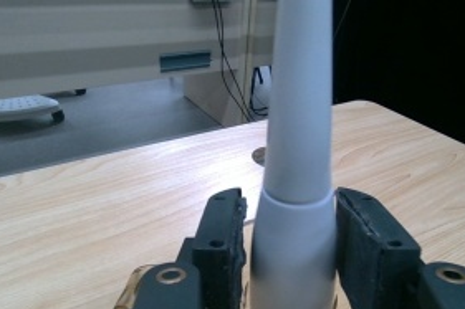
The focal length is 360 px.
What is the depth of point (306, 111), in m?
0.08
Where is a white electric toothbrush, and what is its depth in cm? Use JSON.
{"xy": [293, 243], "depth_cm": 8.8}
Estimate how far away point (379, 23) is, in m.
1.19
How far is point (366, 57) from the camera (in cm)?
127.1
